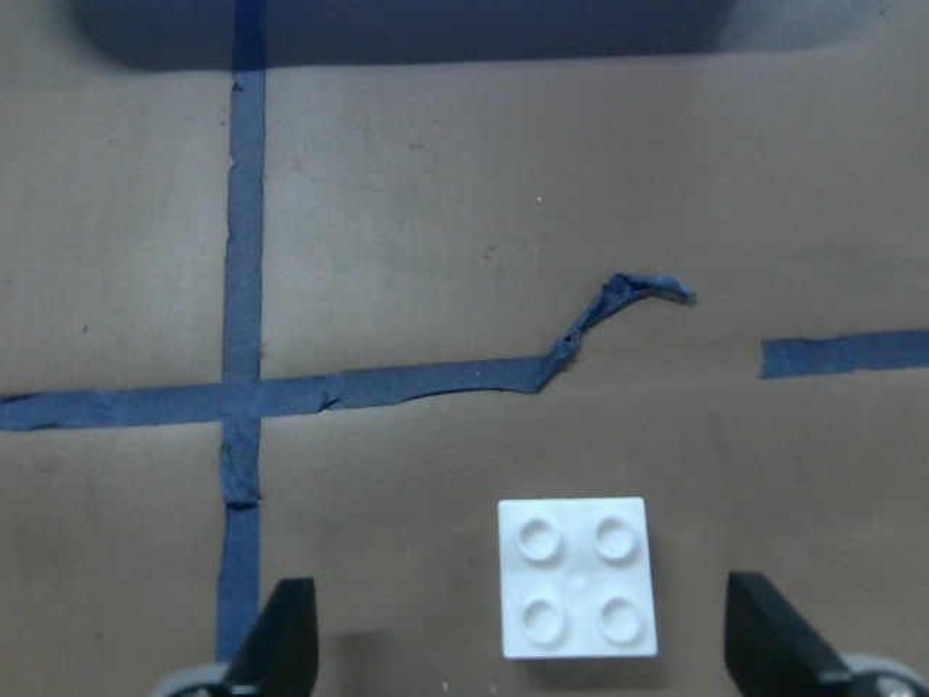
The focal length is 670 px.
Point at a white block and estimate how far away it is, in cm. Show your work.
Position in the image: (575, 569)
Edge pixels: (575, 500), (580, 656)
Size in the image = √((580 − 575)² + (656 − 500)²) = 156 px
True size ≈ 3.2 cm
Depth = focal length × true size ÷ size in the image = 670 × 3.2 ÷ 156 = 13.7 cm
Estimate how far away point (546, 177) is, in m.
0.191
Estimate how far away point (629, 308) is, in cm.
17.9
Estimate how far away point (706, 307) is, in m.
0.179
